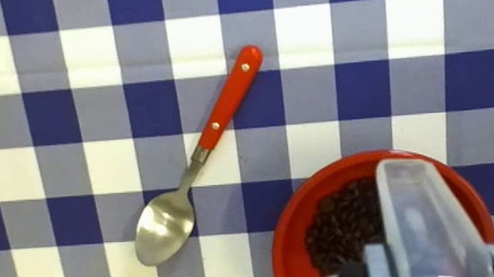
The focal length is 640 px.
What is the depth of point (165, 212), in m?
0.523
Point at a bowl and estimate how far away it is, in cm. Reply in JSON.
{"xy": [292, 223], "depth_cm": 48.7}
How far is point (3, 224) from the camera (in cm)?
54.8
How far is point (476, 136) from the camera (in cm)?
50.2
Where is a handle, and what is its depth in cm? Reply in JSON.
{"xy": [245, 67], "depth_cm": 48.6}
